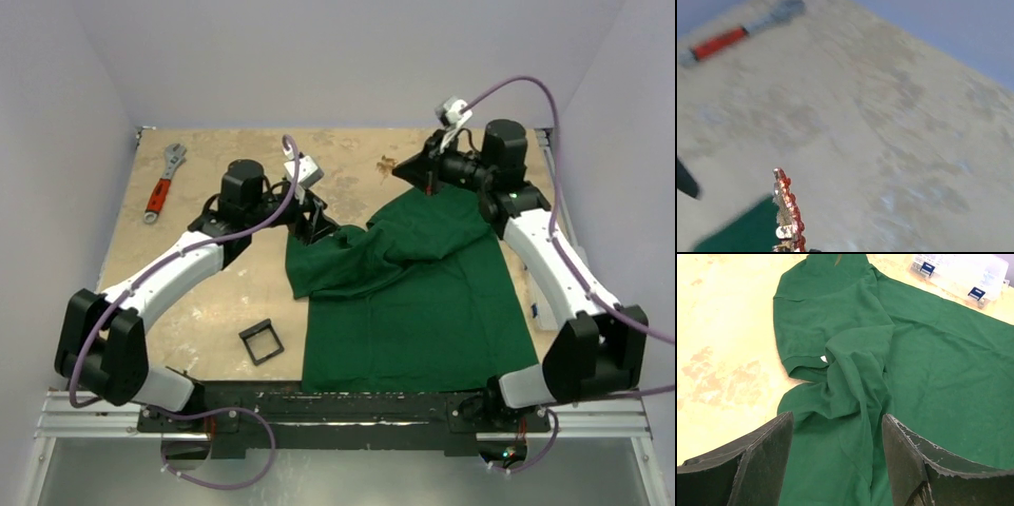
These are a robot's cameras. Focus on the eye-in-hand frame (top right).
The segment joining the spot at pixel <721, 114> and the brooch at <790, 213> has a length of four hundred ninety-six millimetres.
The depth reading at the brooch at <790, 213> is one hundred thirty-five millimetres.
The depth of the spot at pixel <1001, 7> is five hundred twenty-one millimetres.
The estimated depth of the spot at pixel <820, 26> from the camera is seven hundred six millimetres.
